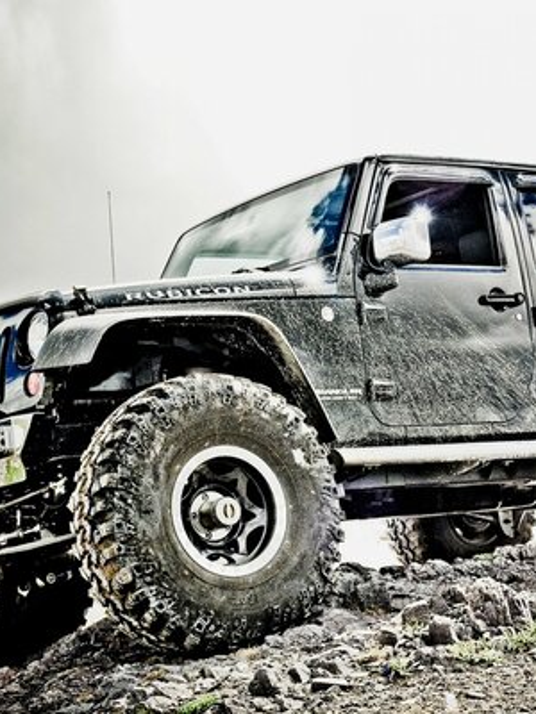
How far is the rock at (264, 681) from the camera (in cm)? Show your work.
Edges: (248, 687), (280, 687)
Physical span ≈ 10.0 cm
Span in pixels = 280 − 248 = 32 px
Focal length ≈ 910 px
Depth = focal length × physical span ÷ span in pixels = 910 × 10.0 ÷ 32 = 284.4 cm
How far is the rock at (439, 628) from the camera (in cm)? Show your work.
Edges: (425, 637), (458, 637)
Physical span ≈ 11.8 cm
Span in pixels = 458 − 425 = 33 px
Depth = focal length × physical span ÷ span in pixels = 910 × 11.8 ÷ 33 = 325.4 cm
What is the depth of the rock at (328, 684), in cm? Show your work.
Edges: (309, 686), (353, 684)
Physical span ≈ 13.8 cm
Span in pixels = √((353 − 309)² + (686 − 684)²) = 44 px
Depth = focal length × physical span ÷ span in pixels = 910 × 13.8 ÷ 44 = 285.4 cm
